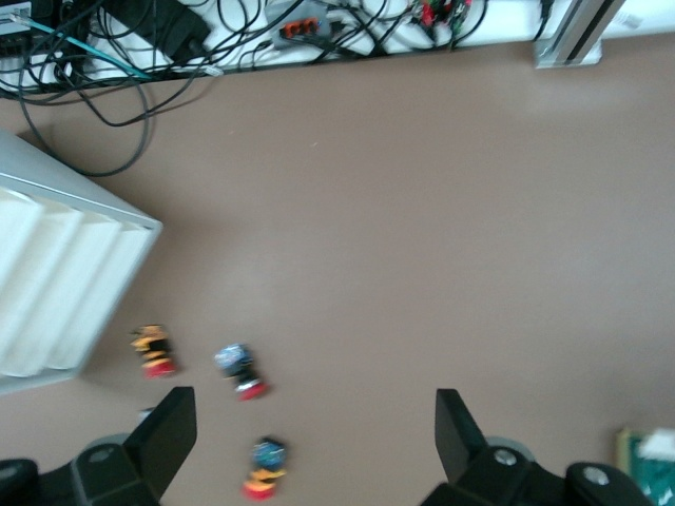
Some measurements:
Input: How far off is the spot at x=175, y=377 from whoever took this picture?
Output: Roughly 61.3 centimetres from the viewpoint.
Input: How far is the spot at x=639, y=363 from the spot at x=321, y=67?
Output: roughly 59.8 centimetres
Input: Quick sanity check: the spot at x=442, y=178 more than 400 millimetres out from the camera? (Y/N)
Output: Y.
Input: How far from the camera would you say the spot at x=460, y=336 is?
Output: Depth: 55.0 centimetres.
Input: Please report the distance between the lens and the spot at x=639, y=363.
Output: 51.0 centimetres.
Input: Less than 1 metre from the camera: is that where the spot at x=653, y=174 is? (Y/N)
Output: Y.
